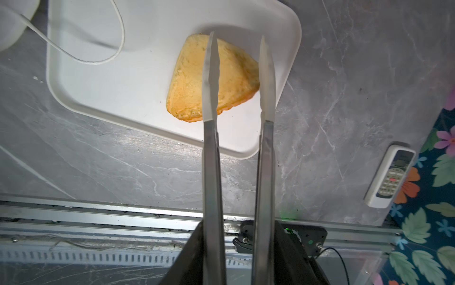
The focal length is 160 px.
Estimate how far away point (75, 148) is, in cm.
24.6
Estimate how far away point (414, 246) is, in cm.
37.9
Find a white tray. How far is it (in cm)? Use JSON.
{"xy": [117, 91], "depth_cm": 22.9}
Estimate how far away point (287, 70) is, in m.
0.248
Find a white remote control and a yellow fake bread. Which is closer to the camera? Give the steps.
White remote control: at (394, 167), depth ≈ 32.4 cm
Yellow fake bread: at (239, 69), depth ≈ 17.6 cm
Compare the depths: 17.6 < 32.4
Closer to the camera: yellow fake bread
